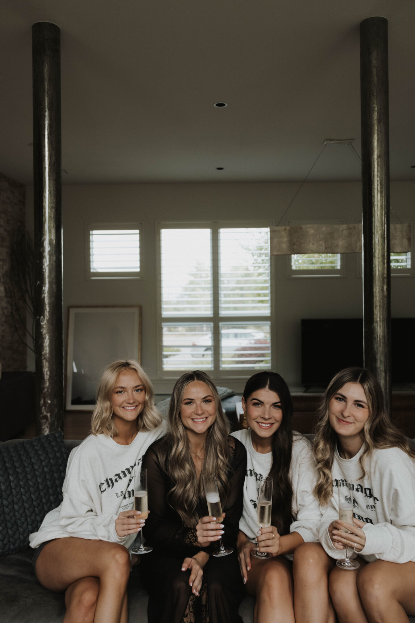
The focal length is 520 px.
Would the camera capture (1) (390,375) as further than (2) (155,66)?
No

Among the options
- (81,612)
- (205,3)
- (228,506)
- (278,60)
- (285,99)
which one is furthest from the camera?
(285,99)

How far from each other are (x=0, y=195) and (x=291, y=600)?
235 inches

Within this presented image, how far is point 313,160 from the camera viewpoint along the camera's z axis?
604 centimetres

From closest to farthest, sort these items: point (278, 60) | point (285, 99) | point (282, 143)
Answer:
1. point (278, 60)
2. point (285, 99)
3. point (282, 143)

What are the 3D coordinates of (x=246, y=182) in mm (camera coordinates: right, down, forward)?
(544, -1792, 7165)

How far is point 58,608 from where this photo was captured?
1.77m

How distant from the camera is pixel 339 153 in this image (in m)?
5.76

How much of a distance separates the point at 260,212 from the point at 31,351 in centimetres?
370

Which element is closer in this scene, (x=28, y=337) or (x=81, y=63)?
(x=81, y=63)

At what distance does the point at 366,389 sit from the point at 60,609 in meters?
1.29

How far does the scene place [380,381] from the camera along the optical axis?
2.82 meters

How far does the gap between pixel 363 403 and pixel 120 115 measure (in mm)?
3562

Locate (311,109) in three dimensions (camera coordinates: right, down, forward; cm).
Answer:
(89, -172, 438)

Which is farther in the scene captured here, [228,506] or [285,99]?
[285,99]

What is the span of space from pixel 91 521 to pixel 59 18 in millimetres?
2617

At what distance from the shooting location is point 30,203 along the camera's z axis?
7.27 metres

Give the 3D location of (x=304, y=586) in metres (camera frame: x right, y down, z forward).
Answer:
(0.31, 0.88, 1.68)

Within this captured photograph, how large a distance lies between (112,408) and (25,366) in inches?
219

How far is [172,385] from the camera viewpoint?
713 centimetres

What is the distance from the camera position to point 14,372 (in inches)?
229

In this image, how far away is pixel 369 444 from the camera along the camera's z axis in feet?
6.13

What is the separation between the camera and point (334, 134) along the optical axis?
16.6ft
